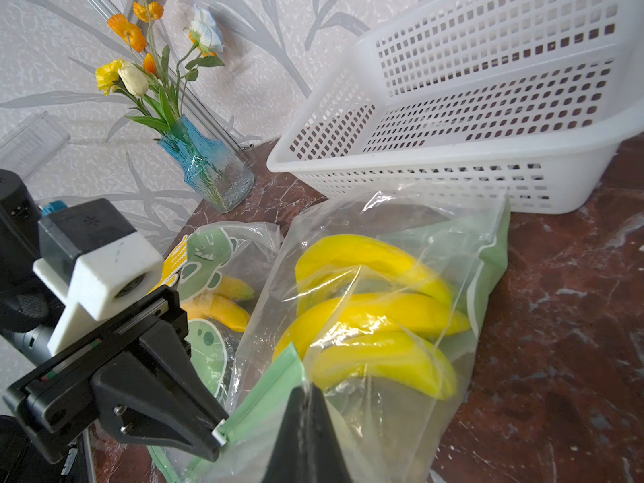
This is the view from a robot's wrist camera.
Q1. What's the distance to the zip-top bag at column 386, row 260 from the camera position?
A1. 9.0 in

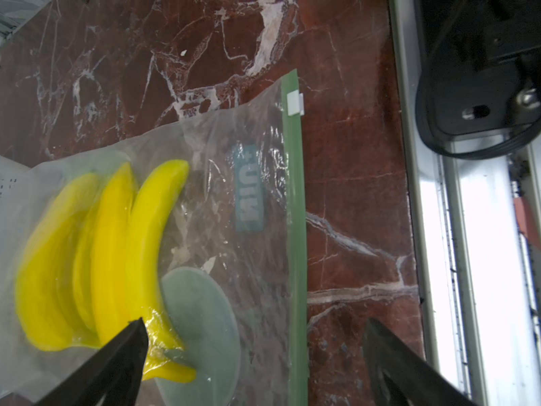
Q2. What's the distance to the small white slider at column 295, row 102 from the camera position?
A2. 6.0 in

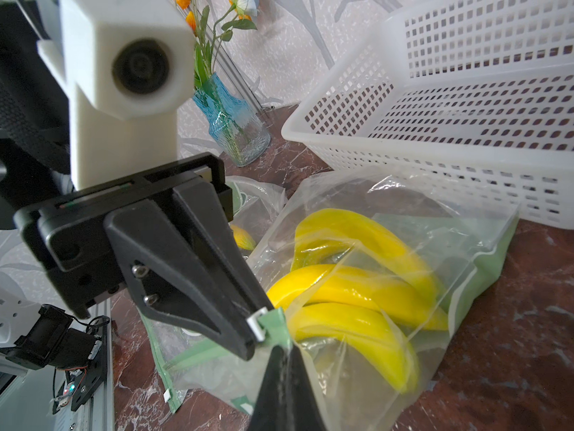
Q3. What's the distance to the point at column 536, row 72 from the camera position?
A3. 11.2 in

